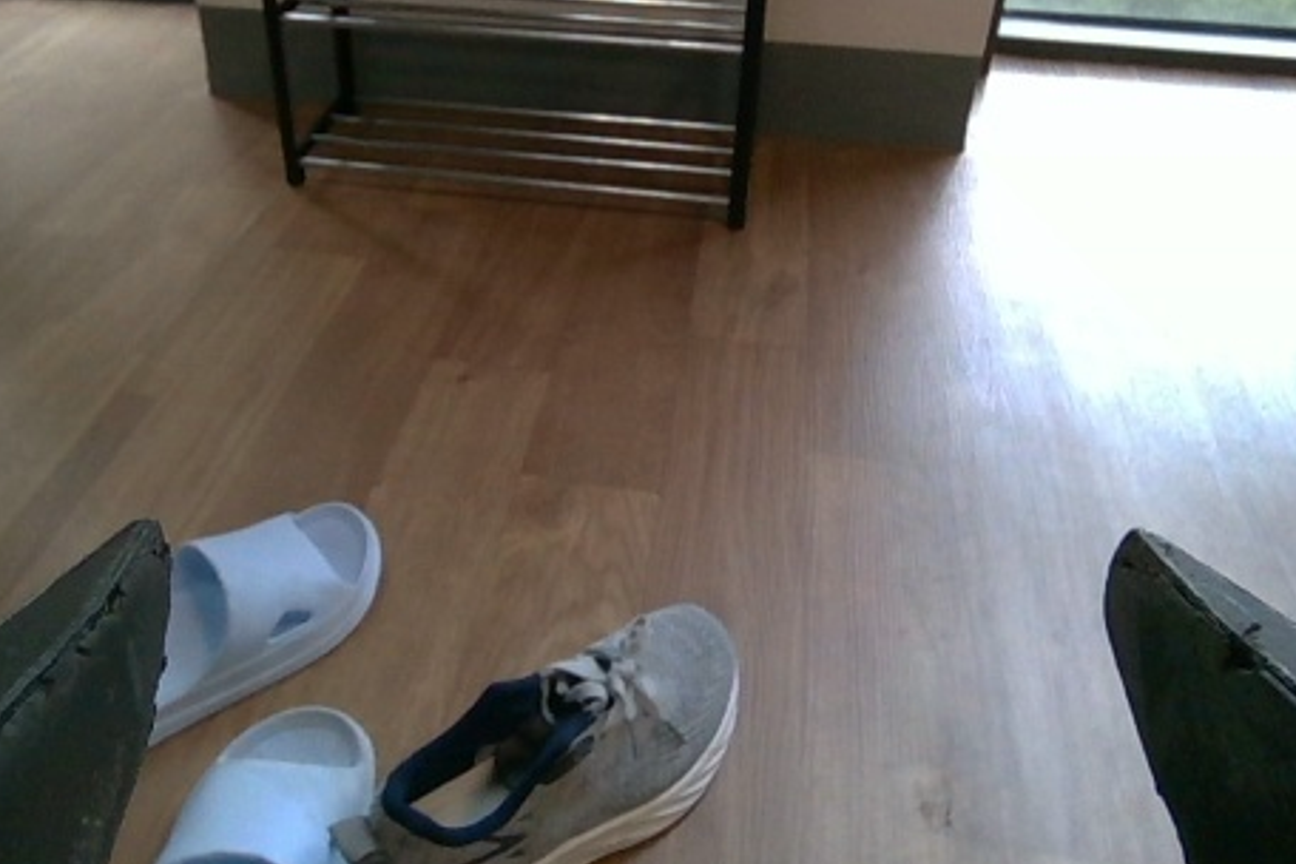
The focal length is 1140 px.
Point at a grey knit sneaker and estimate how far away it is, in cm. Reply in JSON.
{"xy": [581, 760], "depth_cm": 57.5}
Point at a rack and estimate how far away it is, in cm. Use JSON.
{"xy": [680, 163], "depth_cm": 129.5}
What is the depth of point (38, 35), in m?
1.59
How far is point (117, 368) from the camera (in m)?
0.95
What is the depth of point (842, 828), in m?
0.61
